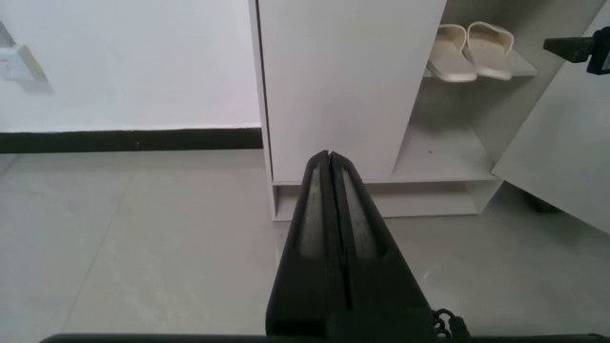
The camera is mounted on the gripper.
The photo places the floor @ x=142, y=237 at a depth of 64.9 centimetres.
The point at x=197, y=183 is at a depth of 74.8 centimetres.
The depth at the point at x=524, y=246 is 65.0 centimetres.
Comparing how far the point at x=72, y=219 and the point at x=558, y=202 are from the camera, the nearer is the point at x=558, y=202.
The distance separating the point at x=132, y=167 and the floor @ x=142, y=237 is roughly 22.0 centimetres.
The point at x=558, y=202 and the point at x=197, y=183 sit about 73.8 centimetres from each other.
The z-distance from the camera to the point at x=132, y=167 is 77.8 centimetres.
